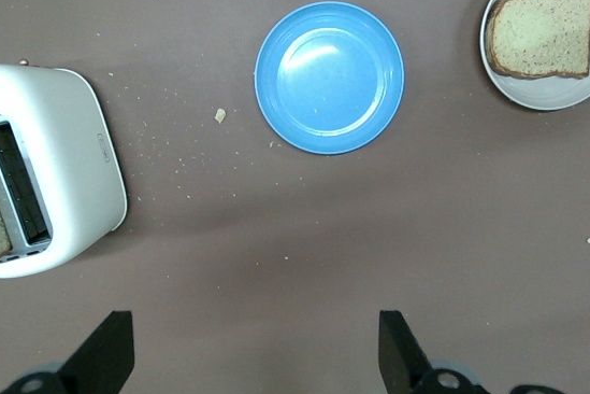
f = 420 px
Which sits in front relative to the camera, the slice at [536, 30] or the white toaster?
Answer: The white toaster.
Tell me how wide the blue plate is. Use cm.
Answer: 19.8 cm.
